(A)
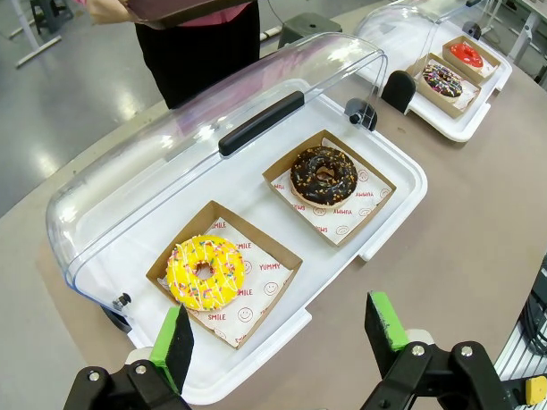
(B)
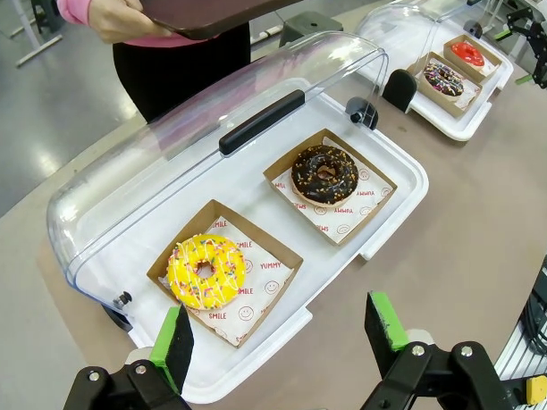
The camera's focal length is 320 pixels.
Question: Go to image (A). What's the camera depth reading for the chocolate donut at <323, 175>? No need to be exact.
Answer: 44 cm

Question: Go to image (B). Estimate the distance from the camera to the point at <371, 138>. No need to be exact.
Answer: 48 cm

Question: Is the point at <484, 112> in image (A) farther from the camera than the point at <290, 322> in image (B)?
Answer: yes

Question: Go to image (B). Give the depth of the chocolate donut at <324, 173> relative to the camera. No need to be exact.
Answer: 44 cm

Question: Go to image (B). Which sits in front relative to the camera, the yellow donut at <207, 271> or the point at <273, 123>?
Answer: the point at <273, 123>

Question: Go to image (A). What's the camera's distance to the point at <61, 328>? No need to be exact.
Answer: 113 cm

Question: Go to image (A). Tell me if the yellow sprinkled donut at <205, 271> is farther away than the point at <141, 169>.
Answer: yes

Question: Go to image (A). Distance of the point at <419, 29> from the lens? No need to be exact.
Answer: 43 cm

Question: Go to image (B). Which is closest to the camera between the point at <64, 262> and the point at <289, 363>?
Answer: the point at <64, 262>

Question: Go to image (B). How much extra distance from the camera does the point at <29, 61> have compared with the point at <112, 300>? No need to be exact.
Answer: 176 cm

